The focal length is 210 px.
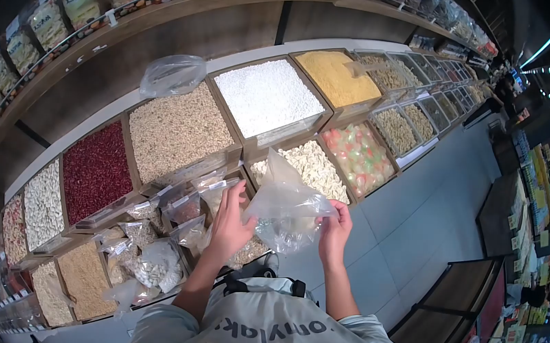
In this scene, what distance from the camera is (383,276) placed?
62.01 inches

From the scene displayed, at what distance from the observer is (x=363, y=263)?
60.17 inches

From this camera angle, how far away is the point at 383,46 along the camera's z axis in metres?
1.127

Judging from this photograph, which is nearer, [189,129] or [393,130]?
[189,129]

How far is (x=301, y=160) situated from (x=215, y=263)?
0.503 metres

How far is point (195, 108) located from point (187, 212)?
1.153 ft

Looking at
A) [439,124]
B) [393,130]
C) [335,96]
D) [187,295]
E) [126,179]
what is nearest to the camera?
[187,295]

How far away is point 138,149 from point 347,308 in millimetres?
735

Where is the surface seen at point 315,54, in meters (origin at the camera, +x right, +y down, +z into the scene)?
(0.173, -0.500, 0.785)

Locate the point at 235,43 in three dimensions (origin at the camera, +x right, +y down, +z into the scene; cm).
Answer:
(-16.3, -55.5, 77.1)

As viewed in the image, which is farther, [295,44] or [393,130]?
[393,130]

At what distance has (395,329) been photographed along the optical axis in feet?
4.473

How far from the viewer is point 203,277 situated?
1.191 ft

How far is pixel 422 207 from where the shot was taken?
2008 mm

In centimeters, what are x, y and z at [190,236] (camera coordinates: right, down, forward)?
(-28.1, 21.5, 63.7)

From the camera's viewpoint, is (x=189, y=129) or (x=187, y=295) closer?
(x=187, y=295)

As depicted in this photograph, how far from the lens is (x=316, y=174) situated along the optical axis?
0.760m

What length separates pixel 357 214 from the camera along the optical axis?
5.337ft

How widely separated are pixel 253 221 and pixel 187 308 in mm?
249

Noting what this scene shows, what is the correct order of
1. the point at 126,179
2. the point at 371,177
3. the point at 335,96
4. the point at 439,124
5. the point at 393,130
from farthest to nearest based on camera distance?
1. the point at 439,124
2. the point at 393,130
3. the point at 371,177
4. the point at 335,96
5. the point at 126,179

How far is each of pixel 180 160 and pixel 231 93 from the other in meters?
0.291

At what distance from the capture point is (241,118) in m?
0.662

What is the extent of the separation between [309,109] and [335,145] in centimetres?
22.8
